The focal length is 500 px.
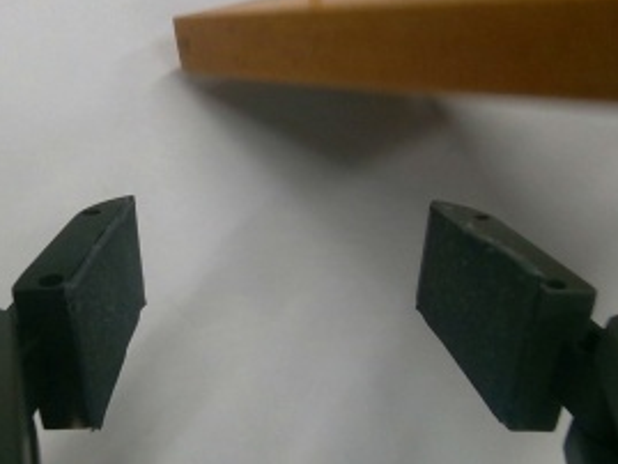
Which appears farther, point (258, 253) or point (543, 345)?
point (258, 253)

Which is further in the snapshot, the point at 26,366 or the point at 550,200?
the point at 550,200

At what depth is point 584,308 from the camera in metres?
0.075

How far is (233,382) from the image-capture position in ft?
0.435

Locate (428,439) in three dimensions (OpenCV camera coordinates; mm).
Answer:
(33, 59, 143)

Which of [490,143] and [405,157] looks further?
[490,143]

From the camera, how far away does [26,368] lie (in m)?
0.068

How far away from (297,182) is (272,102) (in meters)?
0.040

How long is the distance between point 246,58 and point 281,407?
10.8 cm

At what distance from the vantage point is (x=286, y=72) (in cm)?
15.0

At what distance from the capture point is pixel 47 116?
0.525 ft

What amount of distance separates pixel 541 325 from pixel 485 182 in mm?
149

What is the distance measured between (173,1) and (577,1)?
0.564ft

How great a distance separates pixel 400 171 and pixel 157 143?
0.094m

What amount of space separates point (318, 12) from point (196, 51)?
6.6 cm

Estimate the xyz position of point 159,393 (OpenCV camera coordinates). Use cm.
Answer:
(-3.9, 4.2, 12.4)

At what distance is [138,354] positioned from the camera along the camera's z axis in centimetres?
12.8

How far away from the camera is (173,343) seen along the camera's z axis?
133 mm

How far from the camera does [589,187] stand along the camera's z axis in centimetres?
23.5

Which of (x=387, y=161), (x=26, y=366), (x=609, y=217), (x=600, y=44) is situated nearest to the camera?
(x=26, y=366)

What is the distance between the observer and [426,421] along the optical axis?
5.75 inches

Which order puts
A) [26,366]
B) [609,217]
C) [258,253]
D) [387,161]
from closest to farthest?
1. [26,366]
2. [258,253]
3. [387,161]
4. [609,217]

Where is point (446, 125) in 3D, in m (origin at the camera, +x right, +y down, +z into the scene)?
(0.059, -0.046, 0.227)
